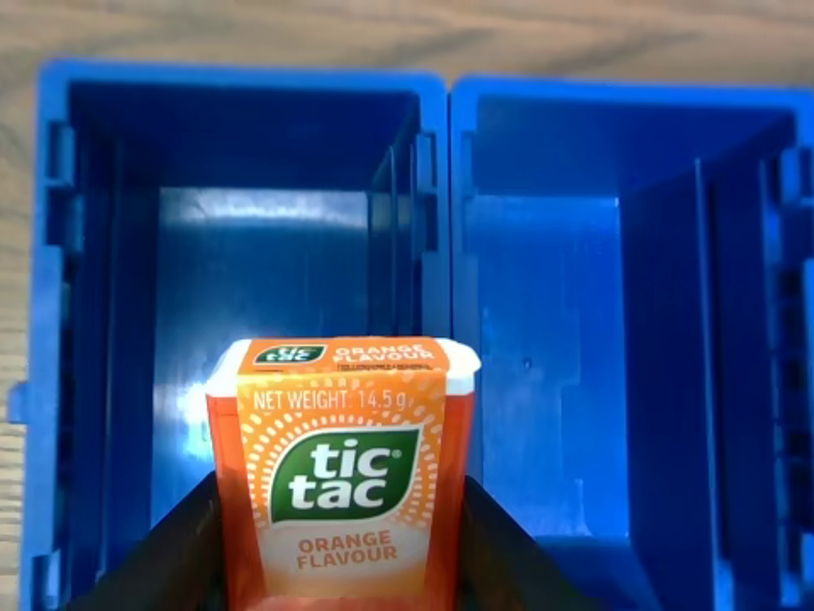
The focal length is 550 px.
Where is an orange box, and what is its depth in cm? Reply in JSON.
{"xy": [340, 413], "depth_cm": 7.5}
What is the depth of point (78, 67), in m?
0.13
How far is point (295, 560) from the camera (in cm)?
8.2
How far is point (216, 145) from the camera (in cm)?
16.5
